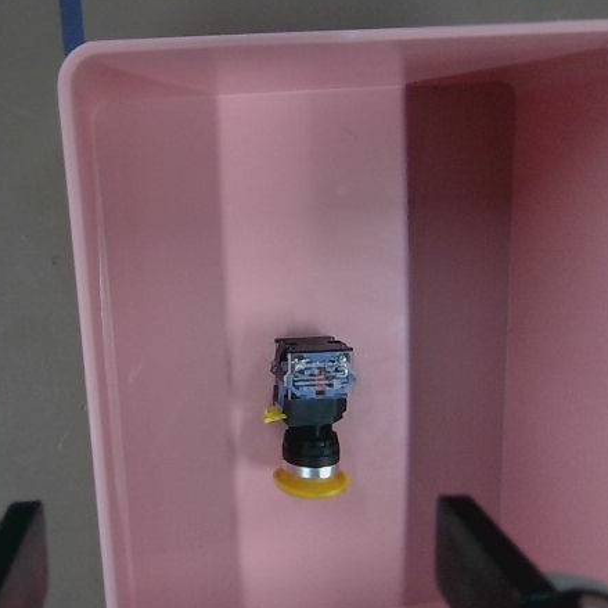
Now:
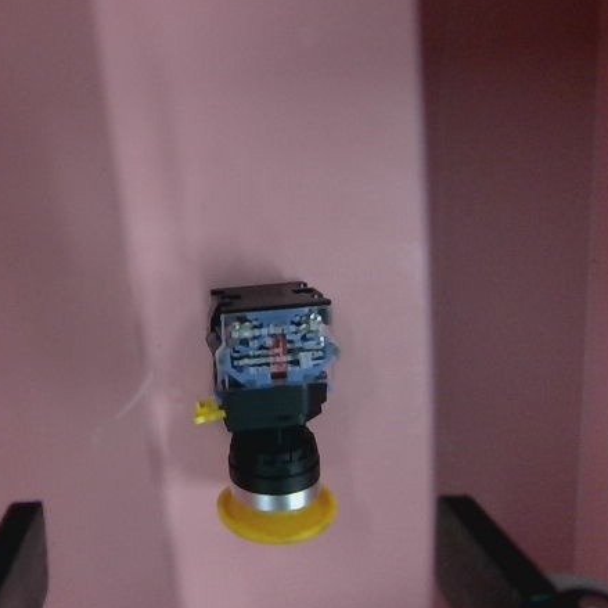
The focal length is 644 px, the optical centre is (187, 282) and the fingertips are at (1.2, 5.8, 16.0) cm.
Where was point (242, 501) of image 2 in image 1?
[291, 472]
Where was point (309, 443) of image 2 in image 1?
[334, 437]
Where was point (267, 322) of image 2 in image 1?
[315, 359]
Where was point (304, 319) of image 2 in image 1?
[336, 358]
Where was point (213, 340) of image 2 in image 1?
[277, 370]
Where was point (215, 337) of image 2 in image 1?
[278, 368]
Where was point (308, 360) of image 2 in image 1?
[337, 384]
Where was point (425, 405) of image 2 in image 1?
[405, 417]
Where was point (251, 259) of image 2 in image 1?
[300, 322]
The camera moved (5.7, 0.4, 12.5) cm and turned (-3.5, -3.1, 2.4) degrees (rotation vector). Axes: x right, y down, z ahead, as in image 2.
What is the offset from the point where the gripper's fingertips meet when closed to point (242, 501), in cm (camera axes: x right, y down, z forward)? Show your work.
Same point in image 1: (291, 472)
Lens distortion: small
Without the rotation = (291, 472) rotated by (3.5, 3.1, -2.4) degrees = (332, 427)
Parallax in x = 332 - 242 = 90 px
Pixels from centre = 332 - 187 = 145 px
Depth = (focal length · move right - pixels from centre · move ahead) / parallax = (644 · 5.7 - 145 · 12.5) / 90 = (3670.8 - 1812.5) / 90 = 1858.3 / 90 = 20.6 cm
Right of the camera = (x - centre x) · depth / focal length = (242 - 187) · 20.6 / 644 = 1.8 cm
Down from the camera = (y - centre y) · depth / focal length = (501 - 282) · 20.6 / 644 = 7.0 cm
From the fingertips = (right, down, depth) - fingertips = (1.8, 7.0, 20.6) - (1.2, 5.8, 16.0) = (0.6, 1.2, 4.6) cm
Is that point where the fingertips would close? no
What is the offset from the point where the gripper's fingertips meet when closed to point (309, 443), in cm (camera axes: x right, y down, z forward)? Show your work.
Same point in image 1: (334, 437)
Lens distortion: small
Without the rotation = (334, 437) rotated by (3.5, 3.1, -2.4) degrees = (375, 391)
Parallax in x = 375 - 309 = 66 px
Pixels from centre = 375 - 187 = 188 px
Depth = (focal length · move right - pixels from centre · move ahead) / parallax = (644 · 5.7 - 188 · 12.5) / 66 = (3670.8 - 2350) / 66 = 1320.8 / 66 = 20.0 cm
Right of the camera = (x - centre x) · depth / focal length = (309 - 187) · 20.0 / 644 = 3.8 cm
Down from the camera = (y - centre y) · depth / focal length = (443 - 282) · 20.0 / 644 = 5.0 cm
From the fingertips = (right, down, depth) - fingertips = (3.8, 5.0, 20.0) - (1.2, 5.8, 16.0) = (2.6, -0.8, 4.0) cm
Is that point where the fingertips would close? no
